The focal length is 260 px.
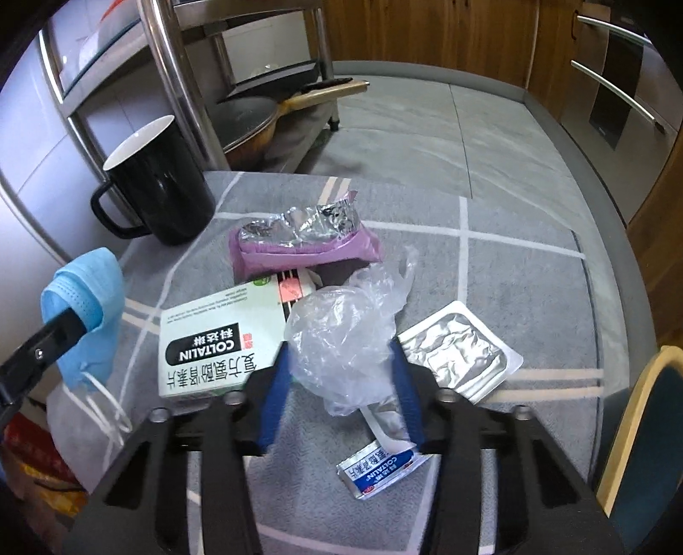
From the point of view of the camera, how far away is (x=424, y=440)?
2.47 inches

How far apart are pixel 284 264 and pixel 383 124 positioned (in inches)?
32.88

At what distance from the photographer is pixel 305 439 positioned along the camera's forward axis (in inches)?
5.66

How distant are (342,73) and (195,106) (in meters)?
1.408

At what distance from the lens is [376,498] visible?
0.391ft

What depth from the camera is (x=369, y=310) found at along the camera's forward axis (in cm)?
13.2

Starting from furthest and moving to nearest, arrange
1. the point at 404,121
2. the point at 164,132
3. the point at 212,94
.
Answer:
the point at 404,121, the point at 212,94, the point at 164,132

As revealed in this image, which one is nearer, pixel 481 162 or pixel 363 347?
pixel 363 347

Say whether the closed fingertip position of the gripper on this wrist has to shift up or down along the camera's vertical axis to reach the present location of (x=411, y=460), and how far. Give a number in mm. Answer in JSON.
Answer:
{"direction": "down", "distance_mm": 68}

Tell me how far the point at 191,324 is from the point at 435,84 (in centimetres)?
154.8

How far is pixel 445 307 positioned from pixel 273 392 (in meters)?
0.138

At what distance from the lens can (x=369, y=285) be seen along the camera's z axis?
0.150m

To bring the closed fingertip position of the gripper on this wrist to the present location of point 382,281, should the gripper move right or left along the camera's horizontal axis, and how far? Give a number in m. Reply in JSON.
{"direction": "right", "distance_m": 0.023}

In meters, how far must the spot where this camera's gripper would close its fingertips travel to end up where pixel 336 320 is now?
0.019

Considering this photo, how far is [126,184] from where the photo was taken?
0.147 m

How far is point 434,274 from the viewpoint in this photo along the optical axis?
0.196 m

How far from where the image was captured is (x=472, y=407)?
0.070 metres

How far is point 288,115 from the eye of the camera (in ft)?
1.926

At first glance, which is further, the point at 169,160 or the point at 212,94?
the point at 212,94

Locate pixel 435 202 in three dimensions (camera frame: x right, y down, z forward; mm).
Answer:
(91, -78, 236)

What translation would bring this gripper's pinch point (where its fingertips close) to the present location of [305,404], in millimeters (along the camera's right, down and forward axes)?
(-25, 42, 27)

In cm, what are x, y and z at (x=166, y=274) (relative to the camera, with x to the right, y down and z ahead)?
(-17.4, -0.8, 21.9)

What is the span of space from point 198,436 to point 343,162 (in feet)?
2.343

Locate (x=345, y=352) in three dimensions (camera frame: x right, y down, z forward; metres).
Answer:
(0.002, 0.032, 0.118)

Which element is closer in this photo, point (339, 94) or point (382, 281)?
point (382, 281)

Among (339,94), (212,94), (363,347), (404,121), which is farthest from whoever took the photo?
(404,121)

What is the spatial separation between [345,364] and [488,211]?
209 mm
